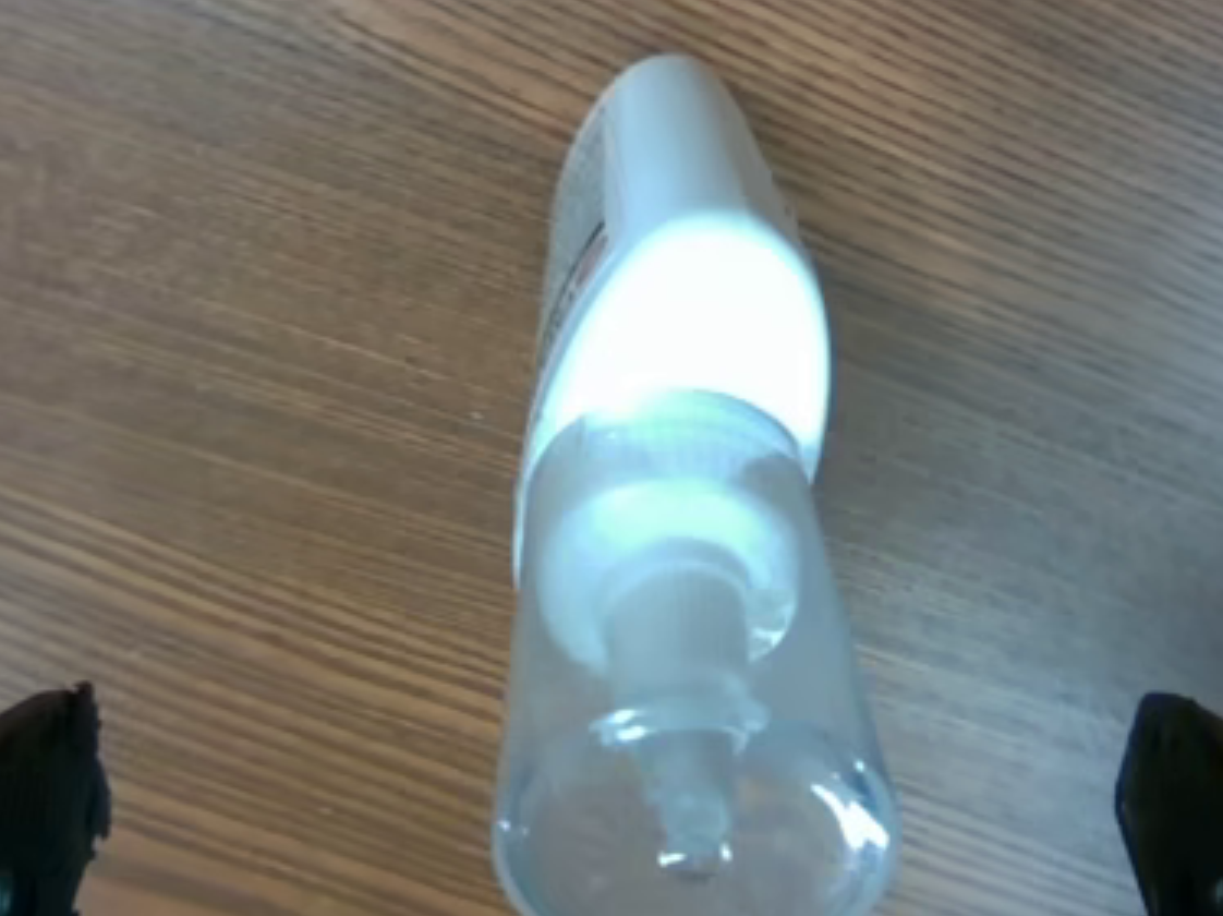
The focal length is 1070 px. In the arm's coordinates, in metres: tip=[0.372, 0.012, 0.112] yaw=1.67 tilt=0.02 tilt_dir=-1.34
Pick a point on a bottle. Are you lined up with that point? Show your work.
Bottle: at (698, 812)
Going straight down, the gripper lands at: (607, 744)
Offset right in the image ≈ 0.007 m
Offset up in the image ≈ 0.009 m (measured in the arm's xy plane; from this camera angle, the point appears below the landing spot)
Image right, in the arm's axes = (cos(yaw), sin(yaw)) = (cos(1.67), sin(1.67)) = (-0.099, 0.995)
Image up, in the arm's axes = (-sin(yaw), cos(yaw)) = (-0.995, -0.099)
Move = offset right × image right + offset up × image up = 0.007 × (-0.099, 0.995) + 0.009 × (-0.995, -0.099) = (-0.010, 0.006) m
Goal = tip + move = (0.372, 0.012) + (-0.010, 0.006) = (0.362, 0.018) m
Distance to move = √((-0.010)² + 0.006²) = 0.012 m
Lined up (within 0.02 m)? 0.012 < 0.02, so yes
